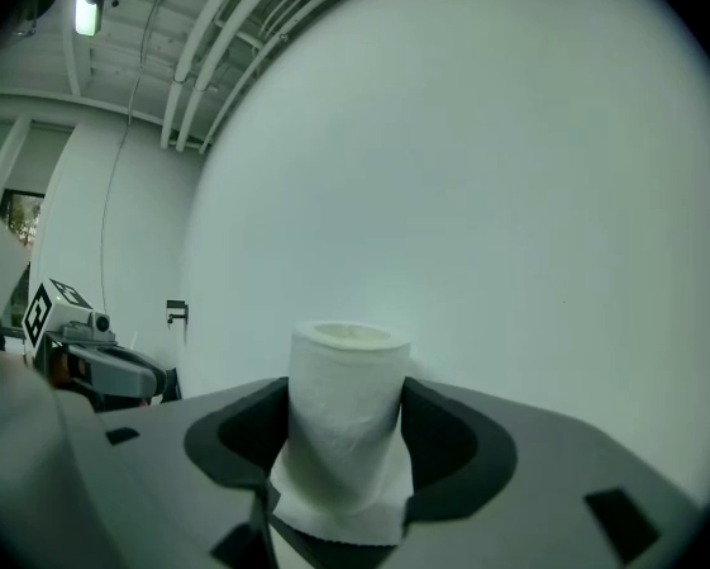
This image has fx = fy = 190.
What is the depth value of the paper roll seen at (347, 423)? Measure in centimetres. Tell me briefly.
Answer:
Close to 9 centimeters.
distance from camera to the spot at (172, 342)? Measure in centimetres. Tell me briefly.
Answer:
Looks like 124 centimeters.
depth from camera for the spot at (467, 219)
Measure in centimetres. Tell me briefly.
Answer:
11 centimeters or so.
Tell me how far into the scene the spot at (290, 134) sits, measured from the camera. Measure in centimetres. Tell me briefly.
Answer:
28 centimeters from the camera.
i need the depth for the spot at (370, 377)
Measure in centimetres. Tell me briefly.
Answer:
9 centimeters from the camera.
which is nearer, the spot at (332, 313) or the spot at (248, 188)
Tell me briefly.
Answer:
I'd say the spot at (332, 313).
